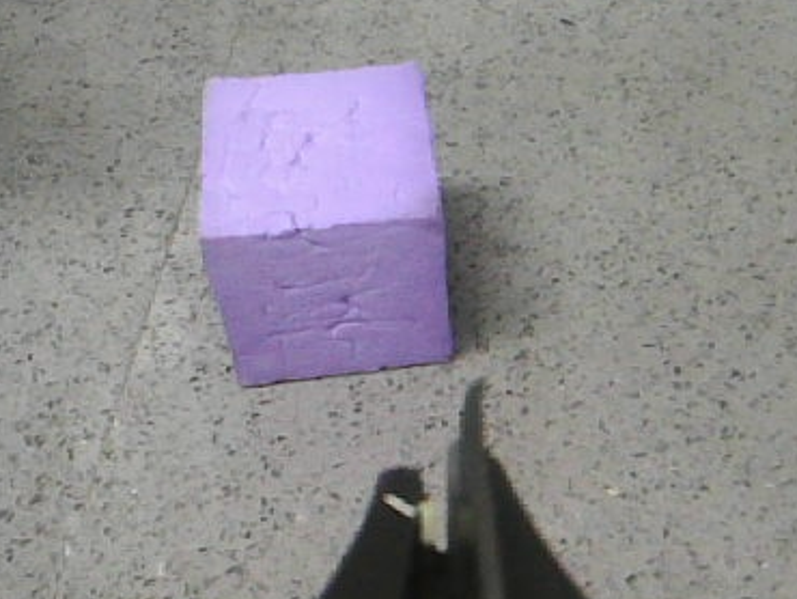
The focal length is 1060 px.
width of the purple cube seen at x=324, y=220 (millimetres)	57
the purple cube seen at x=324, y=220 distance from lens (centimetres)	25.0
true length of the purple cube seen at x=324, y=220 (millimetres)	81
